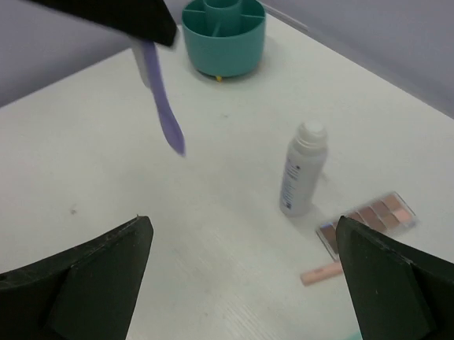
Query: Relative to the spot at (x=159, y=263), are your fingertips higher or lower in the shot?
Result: In the shot, the fingertips appear higher than the spot at (x=159, y=263).
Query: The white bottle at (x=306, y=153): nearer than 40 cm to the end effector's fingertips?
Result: Yes
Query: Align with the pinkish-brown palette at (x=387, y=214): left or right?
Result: Confirmed: right.
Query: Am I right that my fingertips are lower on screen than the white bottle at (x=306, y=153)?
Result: Yes.
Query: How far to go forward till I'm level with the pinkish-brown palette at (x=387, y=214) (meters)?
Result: About 0.157 m along the axis.
